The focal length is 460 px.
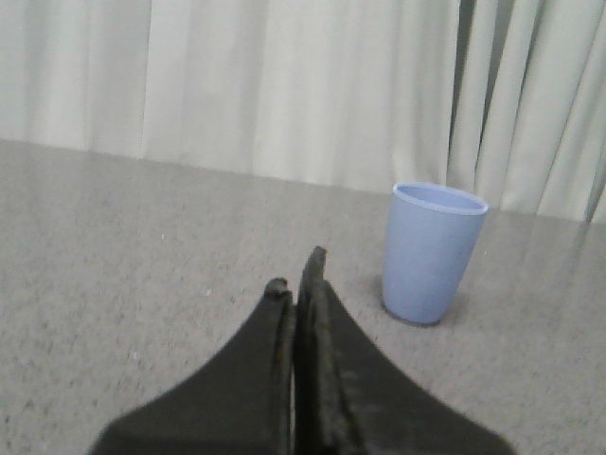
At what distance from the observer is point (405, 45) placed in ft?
2.428

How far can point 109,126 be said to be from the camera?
753 millimetres

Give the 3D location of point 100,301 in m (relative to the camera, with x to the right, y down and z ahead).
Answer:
(-0.157, 0.074, 0.361)

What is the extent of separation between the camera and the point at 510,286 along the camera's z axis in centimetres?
51.2

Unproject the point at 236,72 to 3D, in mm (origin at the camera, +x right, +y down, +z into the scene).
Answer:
(-107, -212, 737)

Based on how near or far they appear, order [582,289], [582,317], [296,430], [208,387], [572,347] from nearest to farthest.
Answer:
[208,387]
[296,430]
[572,347]
[582,317]
[582,289]

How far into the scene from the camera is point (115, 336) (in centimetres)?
32.2

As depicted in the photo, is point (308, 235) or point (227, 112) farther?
point (227, 112)

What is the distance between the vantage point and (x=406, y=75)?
2.477 feet

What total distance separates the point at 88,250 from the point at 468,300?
371mm

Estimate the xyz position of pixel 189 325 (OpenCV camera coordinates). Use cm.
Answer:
(-8.5, 8.9, 34.8)

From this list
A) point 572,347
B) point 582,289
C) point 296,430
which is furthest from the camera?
point 582,289

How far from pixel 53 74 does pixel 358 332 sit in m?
0.782

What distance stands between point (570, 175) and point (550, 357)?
55.3cm

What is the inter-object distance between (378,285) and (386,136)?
15.06 inches

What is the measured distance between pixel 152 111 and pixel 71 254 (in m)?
0.374

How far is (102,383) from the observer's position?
10.95 inches

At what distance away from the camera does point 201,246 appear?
488 mm

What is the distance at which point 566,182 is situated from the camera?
0.834 metres

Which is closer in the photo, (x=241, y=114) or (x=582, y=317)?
(x=582, y=317)

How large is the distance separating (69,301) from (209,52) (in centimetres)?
48.4

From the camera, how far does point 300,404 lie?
9.3 centimetres

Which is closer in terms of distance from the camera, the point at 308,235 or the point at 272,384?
the point at 272,384
